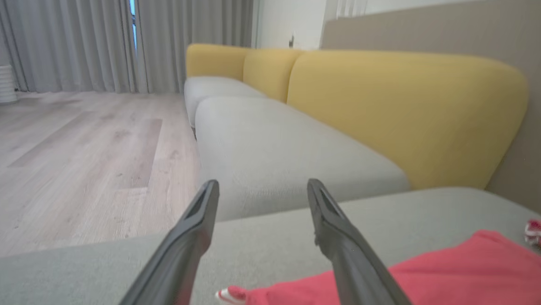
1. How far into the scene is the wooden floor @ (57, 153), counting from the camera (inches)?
Its depth is about 48.8 in.
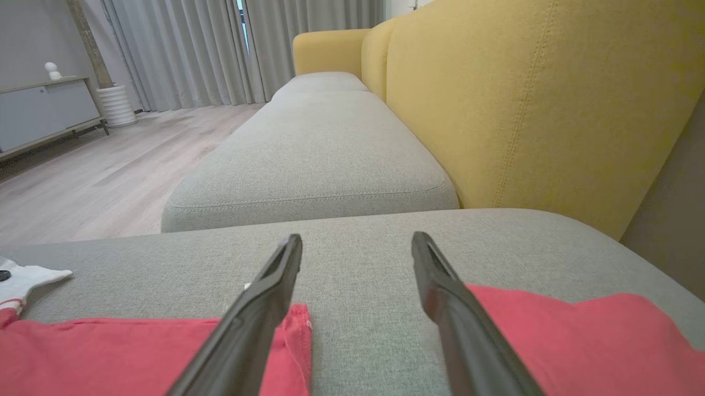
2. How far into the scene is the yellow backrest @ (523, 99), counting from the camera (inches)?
Its depth is about 14.5 in.
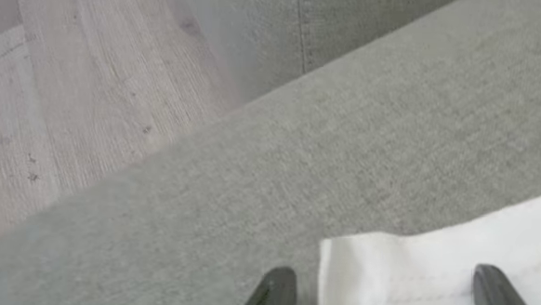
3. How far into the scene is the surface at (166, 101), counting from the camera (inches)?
Its depth is about 27.5 in.
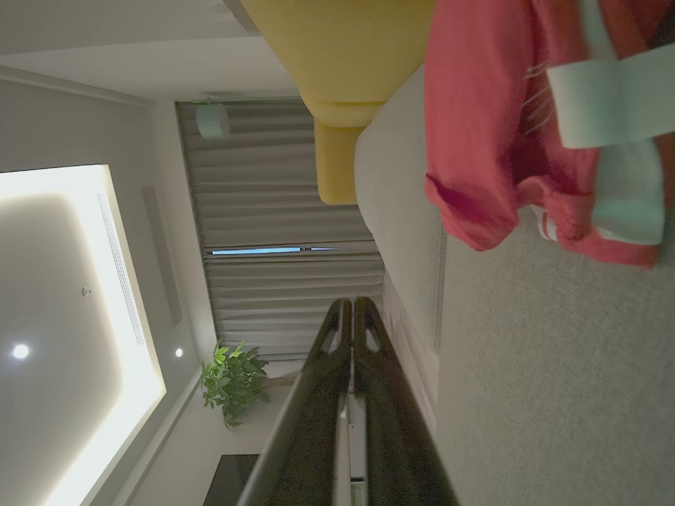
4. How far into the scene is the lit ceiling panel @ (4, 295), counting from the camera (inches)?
Its depth is about 77.8 in.
